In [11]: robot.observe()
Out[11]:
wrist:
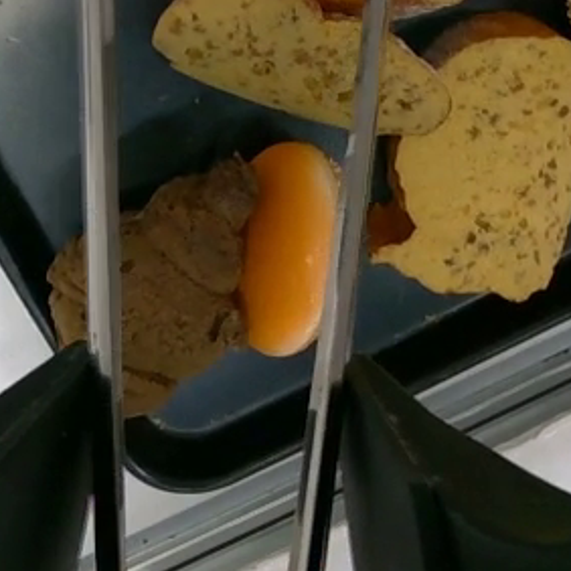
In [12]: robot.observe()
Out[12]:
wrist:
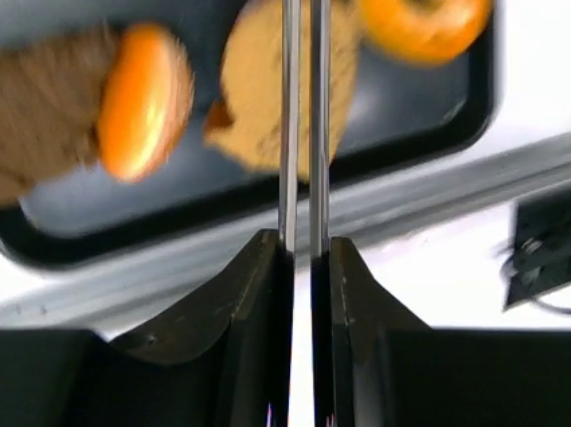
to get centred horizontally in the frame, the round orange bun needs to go right.
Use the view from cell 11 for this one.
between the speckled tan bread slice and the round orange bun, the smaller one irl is the round orange bun.
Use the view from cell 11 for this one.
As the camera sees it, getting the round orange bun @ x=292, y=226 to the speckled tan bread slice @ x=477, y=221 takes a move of 8 cm to the right, 0 cm up and 4 cm forward.
